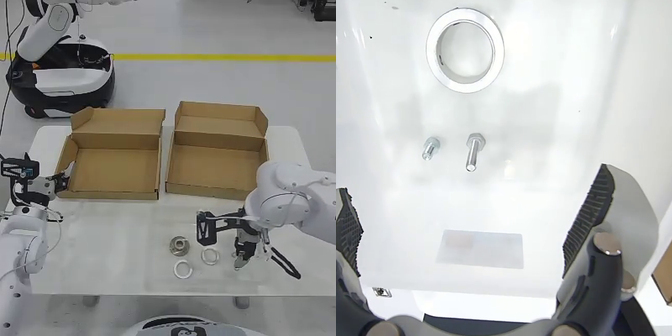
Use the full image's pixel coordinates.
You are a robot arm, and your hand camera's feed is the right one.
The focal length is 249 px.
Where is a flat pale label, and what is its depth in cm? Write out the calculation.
Position in the image: (480, 250)
Edge pixels: (440, 247), (522, 251)
Apparent size = sqrt((522 - 440)^2 + (251 - 247)^2) = 82 px
Actual size: about 6.0 cm
Distance = focal length * actual size / apparent size = 249 * 6.0 / 82 = 18.2 cm
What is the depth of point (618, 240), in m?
0.081
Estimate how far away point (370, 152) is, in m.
0.218
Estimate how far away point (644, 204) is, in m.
0.090
